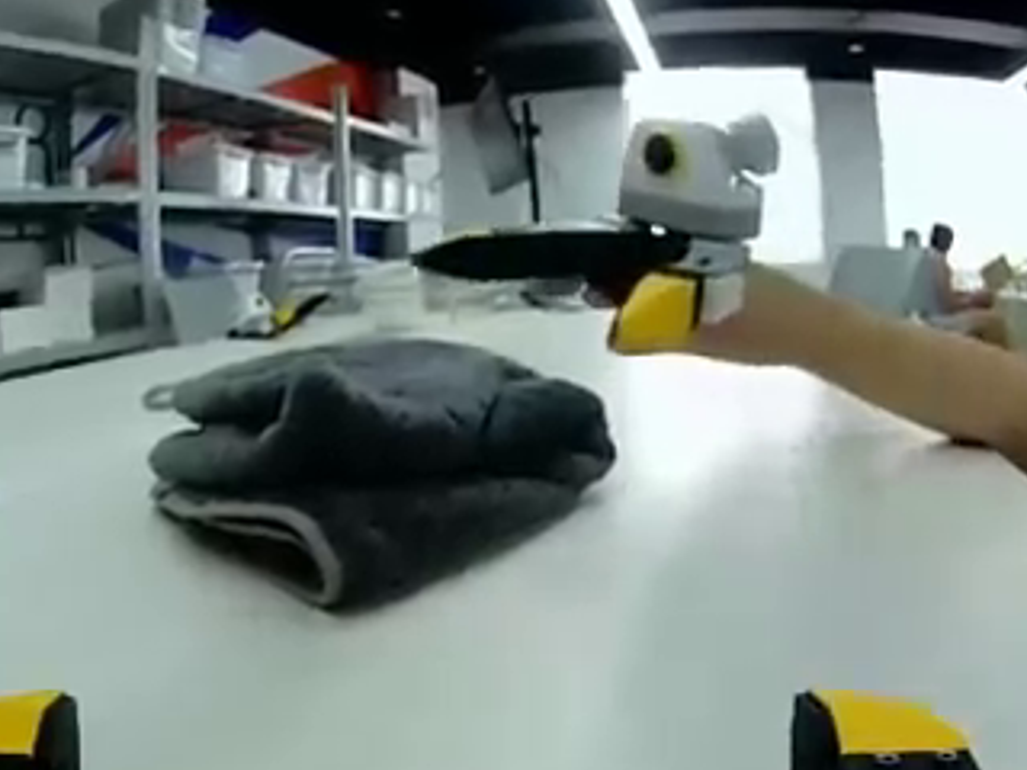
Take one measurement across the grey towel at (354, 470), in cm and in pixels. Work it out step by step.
Real span ≈ 20.1 cm
Edge pixels: (176, 515), (602, 409)
Span in the image = √((602 − 176)² + (515 − 409)²) = 439 px
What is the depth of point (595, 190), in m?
6.219
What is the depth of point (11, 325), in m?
2.024
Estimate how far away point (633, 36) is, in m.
4.316
